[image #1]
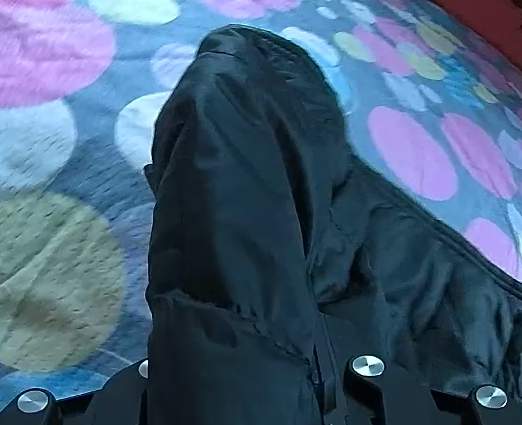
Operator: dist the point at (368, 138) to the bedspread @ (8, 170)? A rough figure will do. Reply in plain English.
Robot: A straight line from the point at (368, 138) to the bedspread @ (8, 170) would be 341 millimeters long.
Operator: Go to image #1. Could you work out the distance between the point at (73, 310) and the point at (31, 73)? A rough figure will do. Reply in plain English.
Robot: The vector from the point at (73, 310) to the point at (31, 73) has a length of 188 millimeters.
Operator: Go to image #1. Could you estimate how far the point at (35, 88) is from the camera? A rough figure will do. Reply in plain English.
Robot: The picture puts the point at (35, 88) at a depth of 253 millimeters.
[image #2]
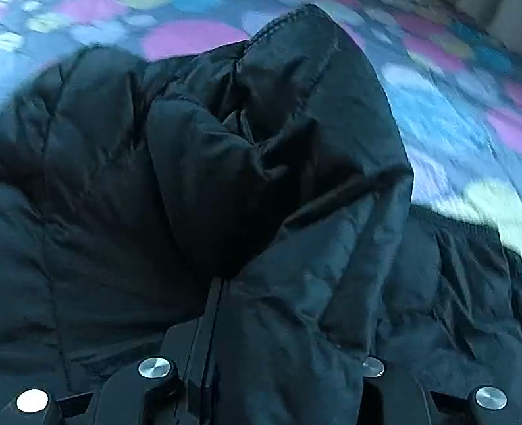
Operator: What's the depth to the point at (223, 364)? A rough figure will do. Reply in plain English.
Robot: Looking through the camera, the point at (223, 364) is about 78 millimeters away.
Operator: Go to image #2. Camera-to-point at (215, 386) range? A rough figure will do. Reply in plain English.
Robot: The camera depth at the point at (215, 386) is 75 millimeters.
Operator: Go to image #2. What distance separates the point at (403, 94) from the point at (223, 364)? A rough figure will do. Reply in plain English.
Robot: The vector from the point at (403, 94) to the point at (223, 364) has a length of 491 millimeters.
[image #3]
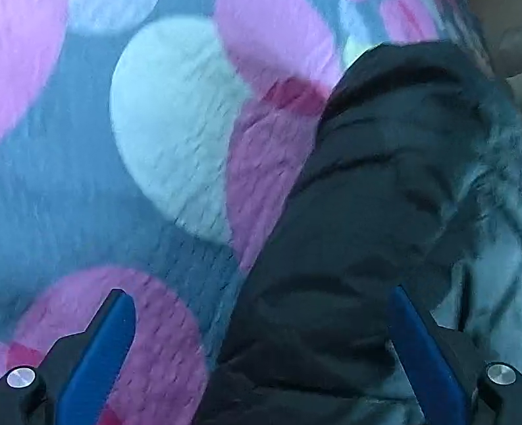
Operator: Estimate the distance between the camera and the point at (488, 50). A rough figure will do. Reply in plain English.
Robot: From the viewpoint of this photo, the point at (488, 50) is 994 millimeters away.
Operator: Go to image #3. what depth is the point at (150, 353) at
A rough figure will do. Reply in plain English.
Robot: The camera sees the point at (150, 353) at a depth of 143 millimeters.
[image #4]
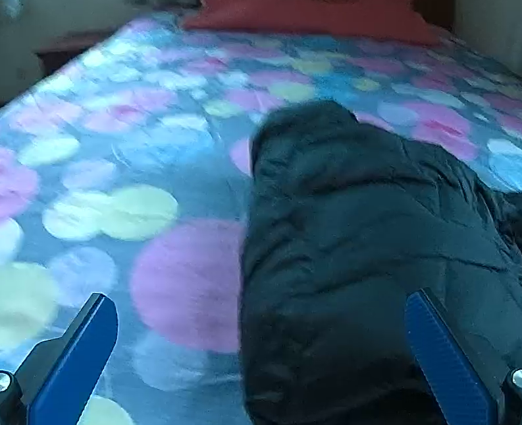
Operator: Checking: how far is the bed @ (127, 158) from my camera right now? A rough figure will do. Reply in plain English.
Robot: The z-distance from the camera to the bed @ (127, 158) is 542 millimeters.
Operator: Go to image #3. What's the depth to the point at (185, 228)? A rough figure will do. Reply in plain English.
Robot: The picture puts the point at (185, 228) at a depth of 171 millimeters.
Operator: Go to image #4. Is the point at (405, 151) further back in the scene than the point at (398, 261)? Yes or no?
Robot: Yes.
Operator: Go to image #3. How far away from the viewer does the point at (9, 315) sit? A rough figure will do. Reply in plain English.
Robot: As far as I can tell, the point at (9, 315) is 111 millimeters from the camera.
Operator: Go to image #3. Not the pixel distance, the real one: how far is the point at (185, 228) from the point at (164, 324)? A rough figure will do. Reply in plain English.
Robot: The vector from the point at (185, 228) to the point at (164, 324) has a length of 42 millimeters.
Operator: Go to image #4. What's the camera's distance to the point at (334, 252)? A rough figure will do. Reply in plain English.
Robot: The point at (334, 252) sits 255 millimeters from the camera.
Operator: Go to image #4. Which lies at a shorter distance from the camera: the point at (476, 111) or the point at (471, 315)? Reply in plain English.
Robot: The point at (476, 111) and the point at (471, 315) differ in depth, and the closer of them is the point at (471, 315).
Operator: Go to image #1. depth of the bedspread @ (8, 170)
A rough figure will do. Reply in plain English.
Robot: The distance between the lens and the bedspread @ (8, 170) is 209 millimeters.
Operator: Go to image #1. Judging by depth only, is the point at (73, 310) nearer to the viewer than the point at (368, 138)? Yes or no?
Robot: Yes.
